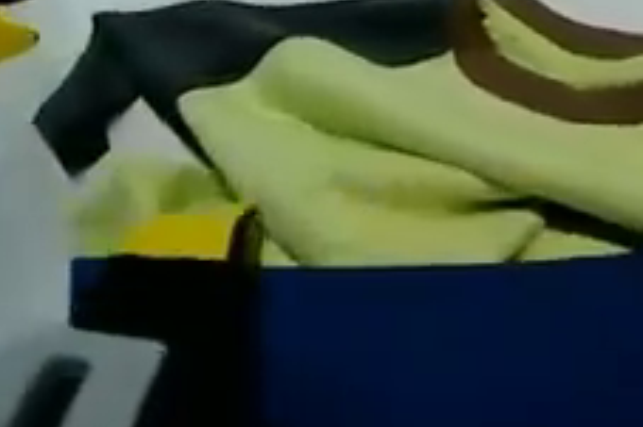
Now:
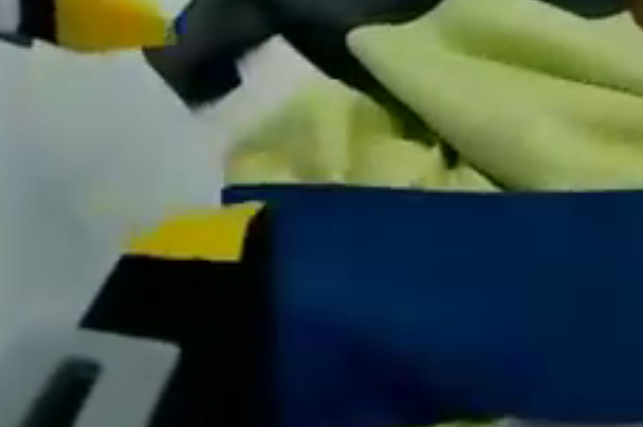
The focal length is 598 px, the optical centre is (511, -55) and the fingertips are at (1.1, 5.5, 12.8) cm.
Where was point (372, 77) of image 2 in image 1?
[199, 144]
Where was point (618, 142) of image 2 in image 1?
[405, 209]
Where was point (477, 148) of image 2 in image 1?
[274, 220]
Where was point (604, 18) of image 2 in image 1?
[414, 64]
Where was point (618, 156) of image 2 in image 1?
[399, 223]
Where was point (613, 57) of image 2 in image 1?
[403, 112]
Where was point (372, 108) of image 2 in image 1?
[201, 175]
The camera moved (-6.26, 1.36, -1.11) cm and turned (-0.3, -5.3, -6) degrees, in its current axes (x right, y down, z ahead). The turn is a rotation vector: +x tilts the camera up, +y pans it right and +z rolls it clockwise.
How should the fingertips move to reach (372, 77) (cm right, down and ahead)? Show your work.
Match in image 1: (199, 144)
Lens distortion: too large to triangulate
Depth: about 25.6 cm
Right of the camera: about -6.2 cm
Down from the camera: about 5.9 cm
Offset = (right, down, depth) - fingertips = (-6.2, 5.9, 25.6) - (1.1, 5.5, 12.8) = (-7.3, 0.4, 12.8) cm
Would the fingertips close on that exact spot? no
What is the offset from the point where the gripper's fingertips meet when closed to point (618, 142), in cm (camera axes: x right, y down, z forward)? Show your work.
Match in image 1: (405, 209)
Lens distortion: too large to triangulate
Depth: about 18.9 cm
Right of the camera: about 3.6 cm
Down from the camera: about 6.6 cm
Offset = (right, down, depth) - fingertips = (3.6, 6.6, 18.9) - (1.1, 5.5, 12.8) = (2.5, 1.1, 6.1) cm
Would the fingertips close on that exact spot? no
